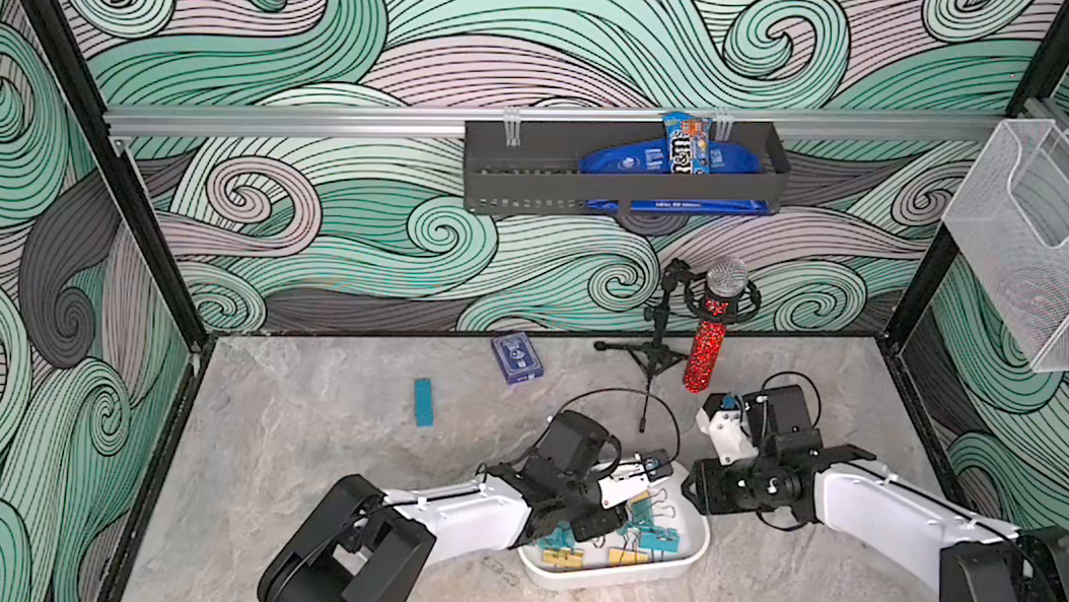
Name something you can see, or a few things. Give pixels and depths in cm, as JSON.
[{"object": "blue package in shelf", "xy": [636, 156], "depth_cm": 94.9}, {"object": "red glitter microphone", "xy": [726, 282], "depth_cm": 92.4}, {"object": "blue card box", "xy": [518, 360], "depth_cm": 118.0}, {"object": "black microphone tripod stand", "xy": [683, 291], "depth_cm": 97.2}]
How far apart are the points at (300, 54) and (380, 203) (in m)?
0.233
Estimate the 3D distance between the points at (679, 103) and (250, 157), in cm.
59.1
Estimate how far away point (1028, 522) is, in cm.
96.7
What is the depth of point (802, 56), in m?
0.923
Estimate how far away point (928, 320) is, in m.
1.192
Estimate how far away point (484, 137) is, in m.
0.967
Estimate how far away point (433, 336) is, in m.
1.247
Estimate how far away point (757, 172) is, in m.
0.944
